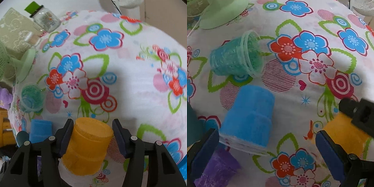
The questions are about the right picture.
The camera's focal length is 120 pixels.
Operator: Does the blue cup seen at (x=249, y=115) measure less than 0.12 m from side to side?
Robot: yes
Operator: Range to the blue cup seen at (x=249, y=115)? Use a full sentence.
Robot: The estimated depth of the blue cup seen at (x=249, y=115) from the camera is 13.7 cm.
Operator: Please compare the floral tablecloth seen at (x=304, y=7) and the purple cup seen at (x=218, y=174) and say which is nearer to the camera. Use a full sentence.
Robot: Looking at the floral tablecloth seen at (x=304, y=7) and the purple cup seen at (x=218, y=174), what sits nearer the lens is the purple cup.
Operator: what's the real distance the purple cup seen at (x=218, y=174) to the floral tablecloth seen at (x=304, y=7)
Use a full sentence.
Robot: In the real scene, the purple cup seen at (x=218, y=174) and the floral tablecloth seen at (x=304, y=7) are separated by 40.8 cm, point to point.
